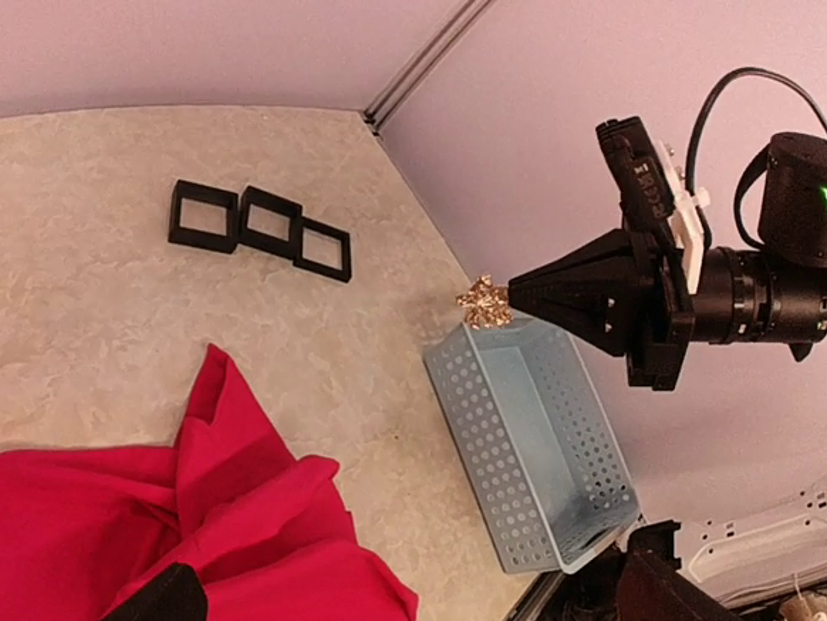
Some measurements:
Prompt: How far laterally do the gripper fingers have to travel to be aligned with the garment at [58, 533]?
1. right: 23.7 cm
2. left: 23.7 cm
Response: 2

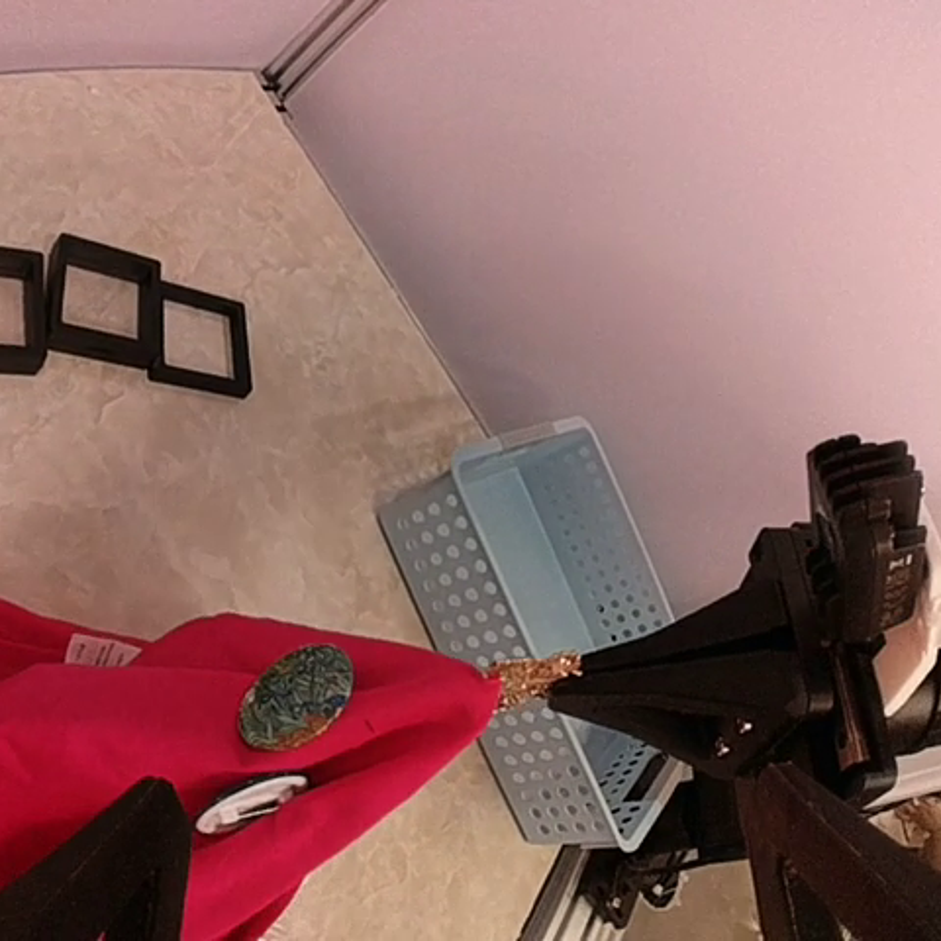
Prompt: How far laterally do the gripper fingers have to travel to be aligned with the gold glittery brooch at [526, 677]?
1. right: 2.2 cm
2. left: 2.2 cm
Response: 1

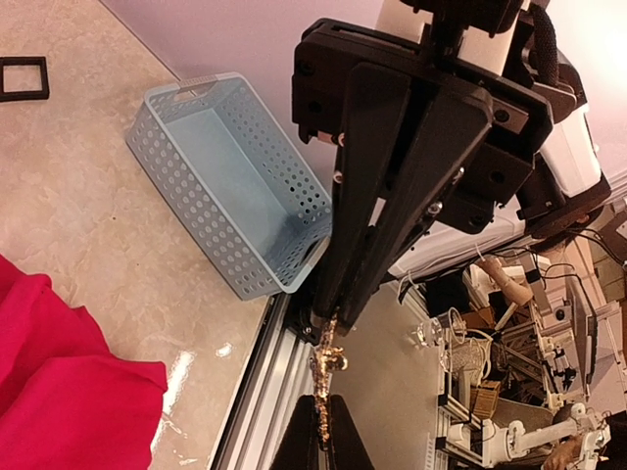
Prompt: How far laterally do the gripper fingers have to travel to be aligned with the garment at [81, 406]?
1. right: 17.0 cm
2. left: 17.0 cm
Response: 2

